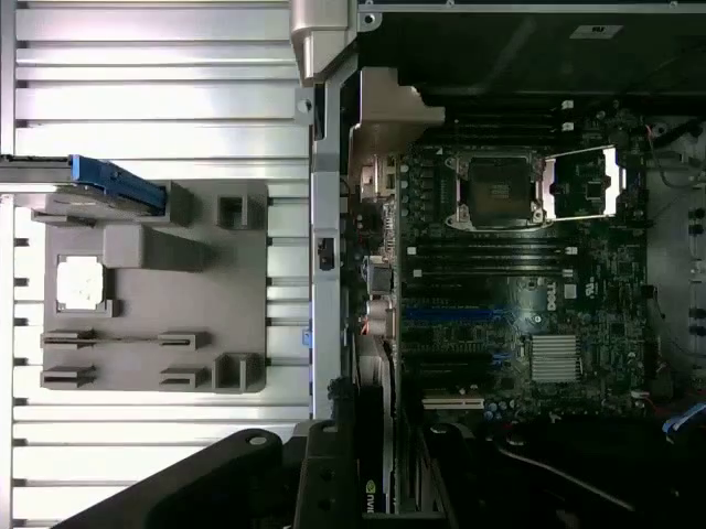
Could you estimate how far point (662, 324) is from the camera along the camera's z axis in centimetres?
42.6

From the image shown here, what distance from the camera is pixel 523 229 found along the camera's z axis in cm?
41.2

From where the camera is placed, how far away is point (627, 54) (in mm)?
335

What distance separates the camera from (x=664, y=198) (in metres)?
0.424

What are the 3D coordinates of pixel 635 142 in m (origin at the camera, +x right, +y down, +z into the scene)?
(0.274, -0.123, 0.415)

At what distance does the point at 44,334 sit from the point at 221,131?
0.262 meters

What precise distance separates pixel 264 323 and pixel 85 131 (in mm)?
270

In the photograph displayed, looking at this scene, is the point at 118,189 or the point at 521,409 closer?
the point at 118,189

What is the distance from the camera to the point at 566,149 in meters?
0.413

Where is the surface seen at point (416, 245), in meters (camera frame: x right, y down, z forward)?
(0.061, -0.023, 0.411)

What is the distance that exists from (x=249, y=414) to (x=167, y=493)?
37.2cm

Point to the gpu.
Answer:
[382, 463]

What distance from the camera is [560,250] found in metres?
0.411

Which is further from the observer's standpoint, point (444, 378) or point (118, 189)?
point (444, 378)

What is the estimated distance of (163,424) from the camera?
0.432 meters

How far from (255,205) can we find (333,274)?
7.55 inches

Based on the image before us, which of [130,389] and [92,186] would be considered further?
[130,389]

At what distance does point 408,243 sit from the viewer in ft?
1.348
